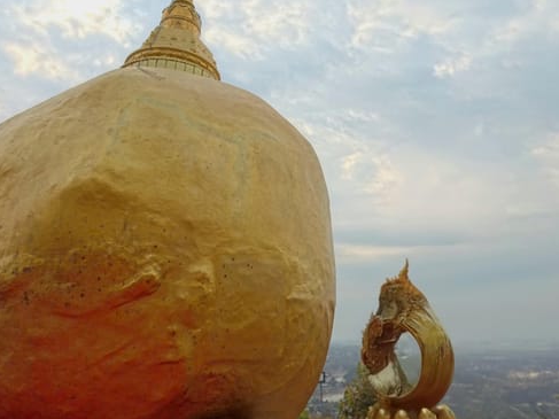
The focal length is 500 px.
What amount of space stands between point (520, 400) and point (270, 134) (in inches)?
1016

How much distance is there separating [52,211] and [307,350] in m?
1.91

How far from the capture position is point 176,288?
3.17 m

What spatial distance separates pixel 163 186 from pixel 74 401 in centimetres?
140

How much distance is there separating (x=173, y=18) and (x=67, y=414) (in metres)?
5.00

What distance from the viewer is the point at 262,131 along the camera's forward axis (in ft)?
12.9

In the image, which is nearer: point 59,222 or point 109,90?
point 59,222

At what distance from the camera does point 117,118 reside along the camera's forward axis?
353cm

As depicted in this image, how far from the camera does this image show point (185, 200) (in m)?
3.31

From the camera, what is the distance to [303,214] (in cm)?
379

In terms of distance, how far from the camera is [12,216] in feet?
11.0

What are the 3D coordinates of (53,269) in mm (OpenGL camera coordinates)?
(-1345, -345, -3158)

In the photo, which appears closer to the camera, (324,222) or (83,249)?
(83,249)

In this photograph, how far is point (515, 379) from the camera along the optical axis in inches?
1282

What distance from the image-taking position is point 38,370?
3.24 metres

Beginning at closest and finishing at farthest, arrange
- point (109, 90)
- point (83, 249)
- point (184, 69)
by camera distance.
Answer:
point (83, 249)
point (109, 90)
point (184, 69)

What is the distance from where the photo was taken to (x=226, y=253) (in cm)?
331

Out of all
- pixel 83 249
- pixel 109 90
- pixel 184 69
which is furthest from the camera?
pixel 184 69

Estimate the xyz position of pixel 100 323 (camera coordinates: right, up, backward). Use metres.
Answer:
(-1.06, -0.67, -3.16)

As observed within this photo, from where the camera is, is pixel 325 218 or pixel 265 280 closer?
pixel 265 280

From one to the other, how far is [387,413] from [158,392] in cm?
142

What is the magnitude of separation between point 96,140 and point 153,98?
0.55 m

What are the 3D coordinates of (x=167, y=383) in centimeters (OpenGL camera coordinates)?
(-69, -107, -328)
